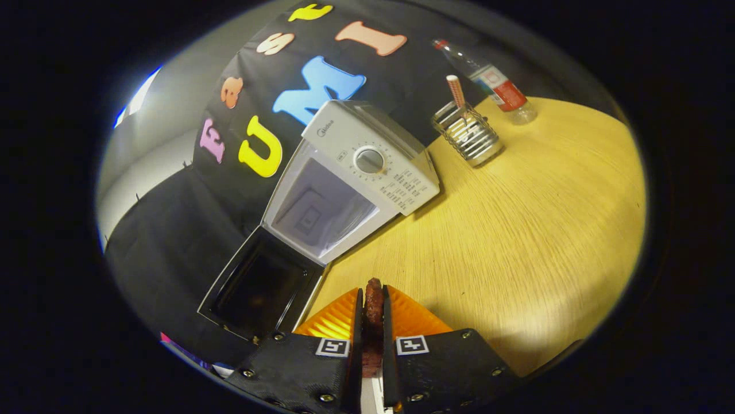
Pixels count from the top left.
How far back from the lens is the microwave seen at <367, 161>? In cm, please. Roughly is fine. Roughly 27 centimetres
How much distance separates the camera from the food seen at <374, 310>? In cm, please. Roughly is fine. Roughly 10 centimetres
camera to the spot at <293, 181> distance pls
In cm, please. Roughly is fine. Roughly 32 centimetres
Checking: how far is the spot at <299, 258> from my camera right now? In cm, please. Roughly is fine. Roughly 48 centimetres
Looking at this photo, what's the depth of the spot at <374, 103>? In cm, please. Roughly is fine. Roughly 56 centimetres
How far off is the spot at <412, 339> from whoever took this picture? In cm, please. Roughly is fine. Roughly 6 centimetres
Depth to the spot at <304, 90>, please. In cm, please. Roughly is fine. Roughly 56 centimetres
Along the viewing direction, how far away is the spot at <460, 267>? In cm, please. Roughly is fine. Roughly 17 centimetres
